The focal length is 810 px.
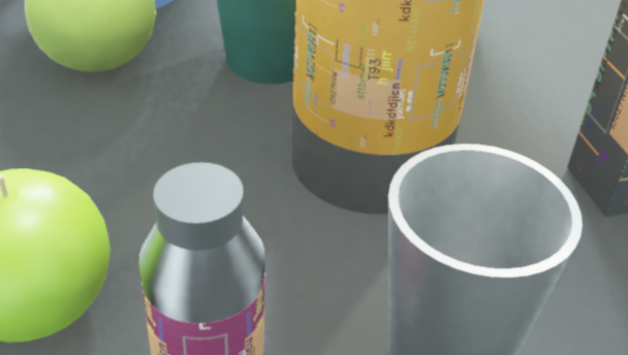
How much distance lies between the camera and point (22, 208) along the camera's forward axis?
31.5cm

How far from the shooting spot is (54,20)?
455mm

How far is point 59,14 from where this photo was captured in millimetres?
454

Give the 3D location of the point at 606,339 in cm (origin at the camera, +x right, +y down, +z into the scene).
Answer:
(13.0, 7.2, 36.5)

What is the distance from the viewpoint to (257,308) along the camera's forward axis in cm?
29.9

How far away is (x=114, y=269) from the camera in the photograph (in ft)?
1.25

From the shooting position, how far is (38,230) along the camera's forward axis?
0.31 metres

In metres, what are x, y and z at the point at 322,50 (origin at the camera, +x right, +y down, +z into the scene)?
(0.004, -0.058, 0.367)

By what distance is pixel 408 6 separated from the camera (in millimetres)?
338

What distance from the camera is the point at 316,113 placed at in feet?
1.29

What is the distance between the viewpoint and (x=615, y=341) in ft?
1.19

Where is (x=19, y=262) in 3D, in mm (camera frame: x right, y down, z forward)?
(-112, 32, 307)
